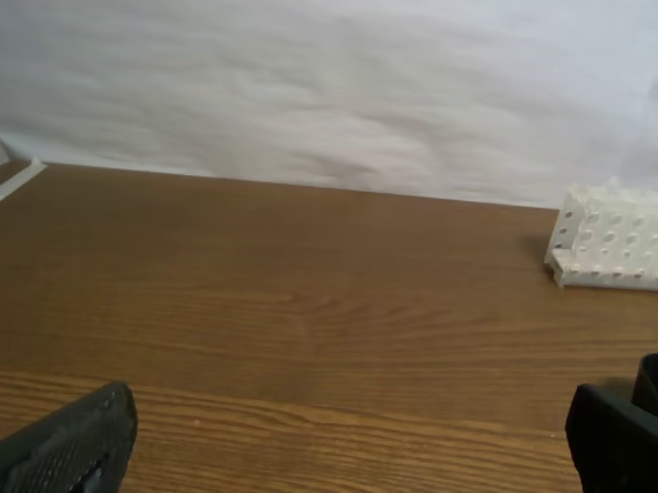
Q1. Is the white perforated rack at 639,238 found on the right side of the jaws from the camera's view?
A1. yes

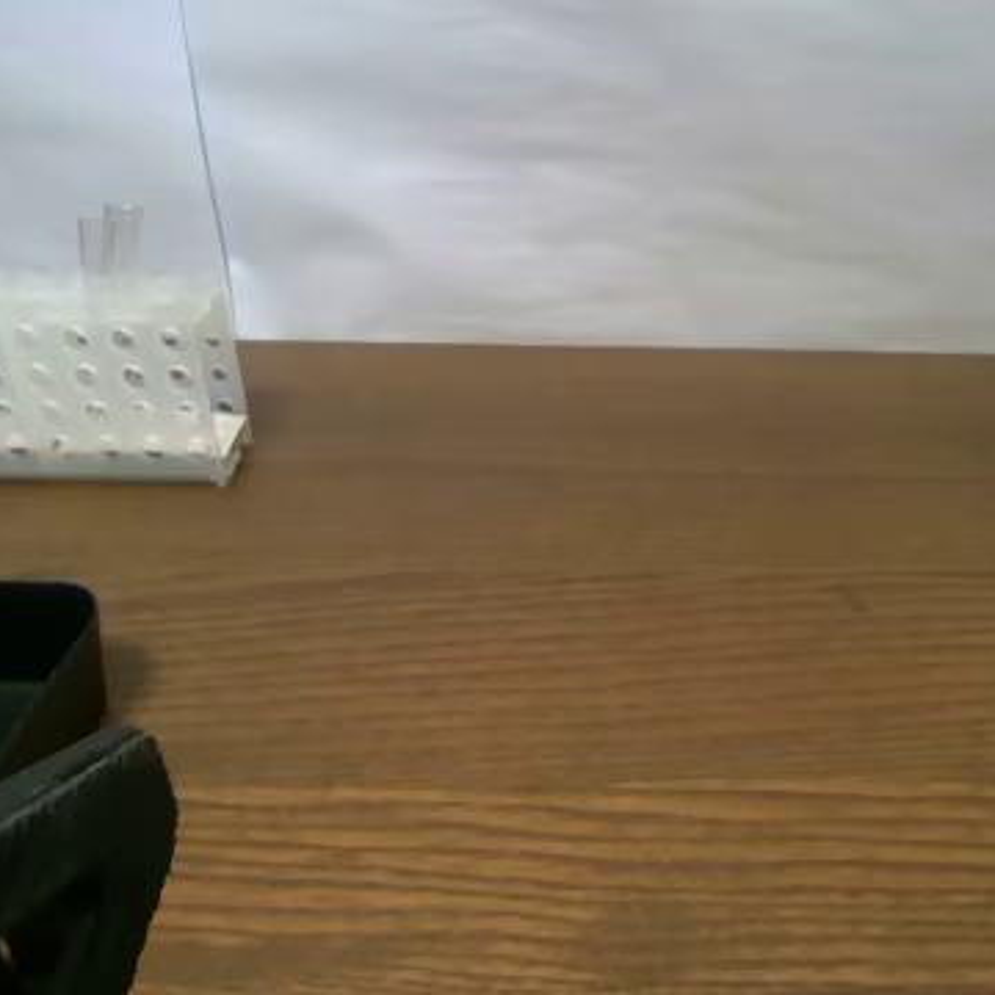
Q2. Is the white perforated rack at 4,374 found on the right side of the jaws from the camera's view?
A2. no

